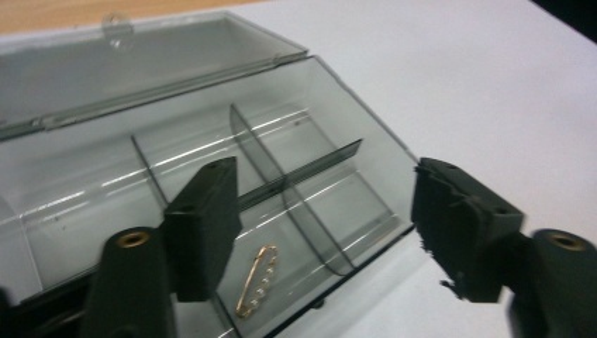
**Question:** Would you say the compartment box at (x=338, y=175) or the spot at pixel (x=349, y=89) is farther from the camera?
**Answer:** The spot at pixel (x=349, y=89).

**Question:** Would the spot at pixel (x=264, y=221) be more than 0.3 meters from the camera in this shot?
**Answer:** No.

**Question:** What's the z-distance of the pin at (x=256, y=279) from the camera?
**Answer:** 0.157 meters.

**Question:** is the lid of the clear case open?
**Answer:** Yes, it's open

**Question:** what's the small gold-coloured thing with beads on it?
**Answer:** A safety pin

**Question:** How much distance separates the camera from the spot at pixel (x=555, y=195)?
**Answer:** 0.243 meters.

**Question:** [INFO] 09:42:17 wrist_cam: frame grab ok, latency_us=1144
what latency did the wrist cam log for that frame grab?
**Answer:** 1144 µs

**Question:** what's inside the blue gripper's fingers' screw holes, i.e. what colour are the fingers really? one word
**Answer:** Black

